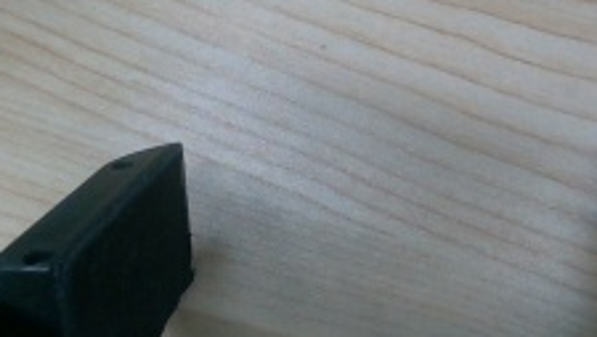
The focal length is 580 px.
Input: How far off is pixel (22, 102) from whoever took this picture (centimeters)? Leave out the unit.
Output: 12.4
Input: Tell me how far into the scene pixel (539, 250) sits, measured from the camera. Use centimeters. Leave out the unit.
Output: 9.9
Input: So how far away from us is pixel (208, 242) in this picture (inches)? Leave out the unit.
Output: 4.2
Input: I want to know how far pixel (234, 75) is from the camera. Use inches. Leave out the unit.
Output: 4.8
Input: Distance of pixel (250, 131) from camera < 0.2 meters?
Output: yes
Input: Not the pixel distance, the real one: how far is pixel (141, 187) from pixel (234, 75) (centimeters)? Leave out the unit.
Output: 5.1
